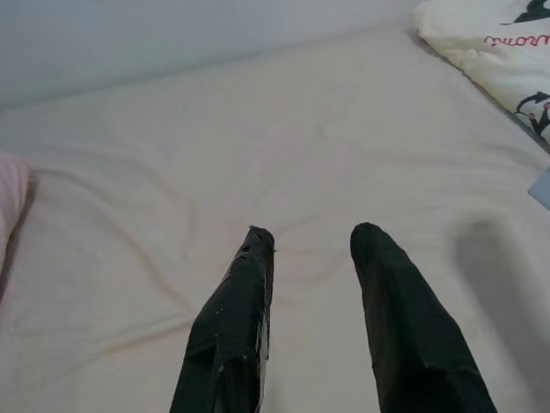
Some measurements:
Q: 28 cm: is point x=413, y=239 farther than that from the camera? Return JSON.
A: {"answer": true}
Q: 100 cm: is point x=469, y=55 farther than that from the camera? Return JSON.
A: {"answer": false}
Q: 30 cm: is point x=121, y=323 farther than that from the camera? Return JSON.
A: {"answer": true}
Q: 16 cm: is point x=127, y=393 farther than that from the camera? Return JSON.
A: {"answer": true}
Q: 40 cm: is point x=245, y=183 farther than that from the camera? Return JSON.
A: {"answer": true}
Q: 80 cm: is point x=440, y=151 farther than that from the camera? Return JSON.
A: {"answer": false}
